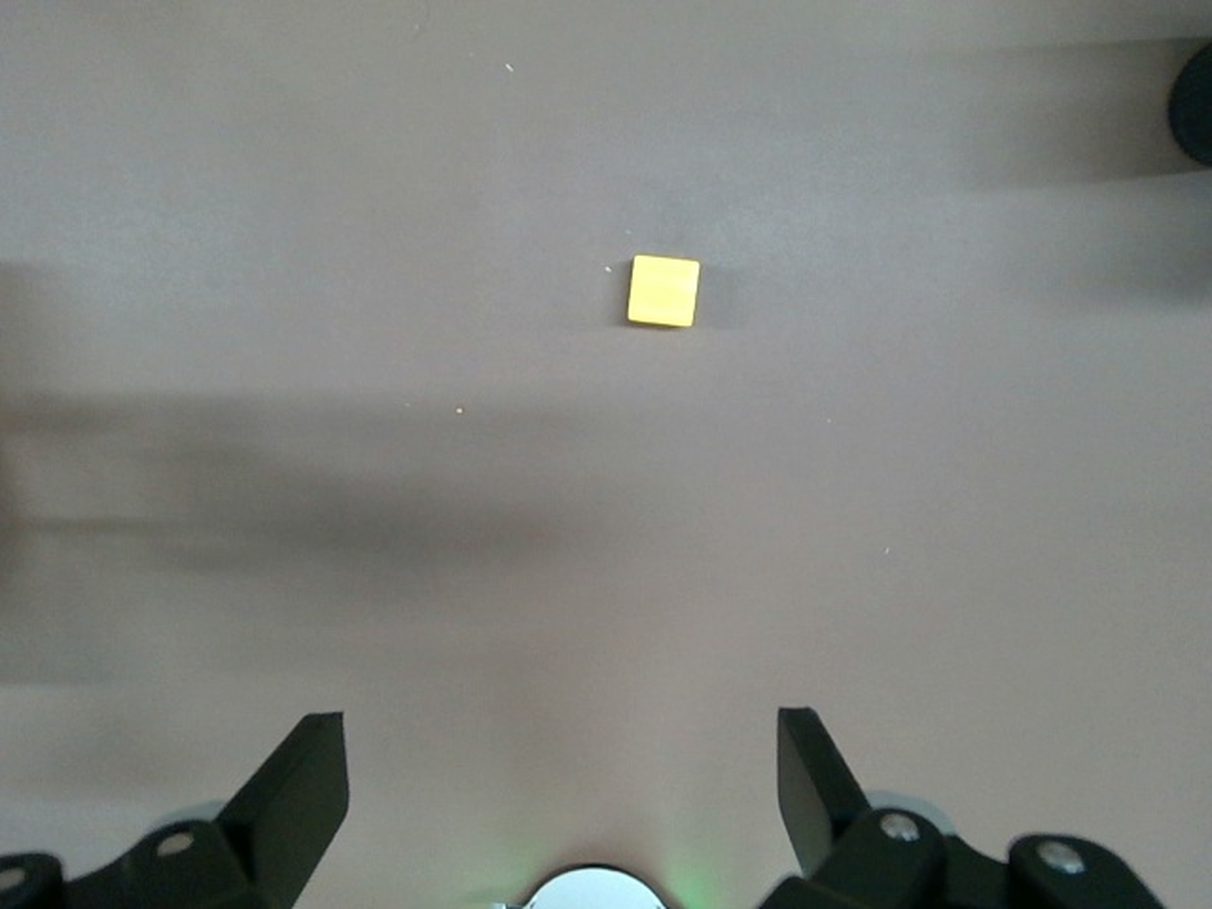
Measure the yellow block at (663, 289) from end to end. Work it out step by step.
Physical span ≈ 5.0 cm
Edges: (659, 324), (667, 259)
Span in the image = sqrt((667 - 659)^2 + (324 - 259)^2) = 65 px
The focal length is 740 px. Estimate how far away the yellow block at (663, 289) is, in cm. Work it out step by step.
Depth = focal length * physical span / span in the image = 740 * 5.0 / 65 = 56.9 cm
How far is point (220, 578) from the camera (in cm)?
67.4
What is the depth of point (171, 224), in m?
0.607
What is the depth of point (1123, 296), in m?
0.597
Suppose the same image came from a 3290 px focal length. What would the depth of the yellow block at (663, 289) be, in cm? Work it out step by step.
Depth = focal length * physical span / span in the image = 3290 * 5.0 / 65 = 253.1 cm
